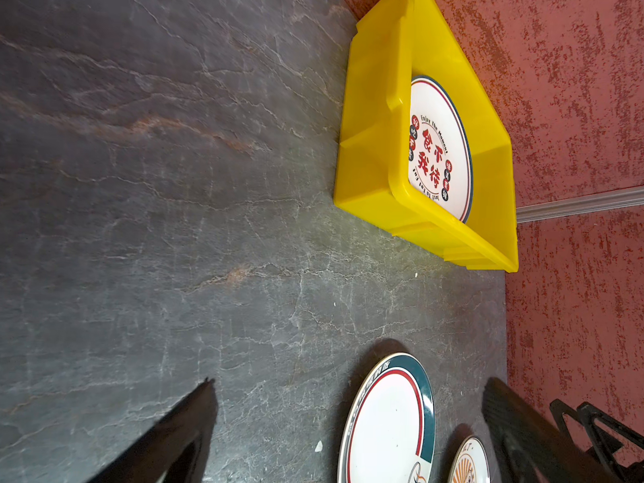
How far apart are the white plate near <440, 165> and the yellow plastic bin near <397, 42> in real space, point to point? ~19.2 cm
